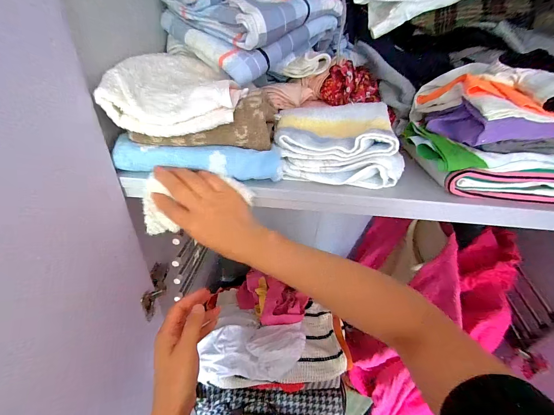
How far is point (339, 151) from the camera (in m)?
0.338
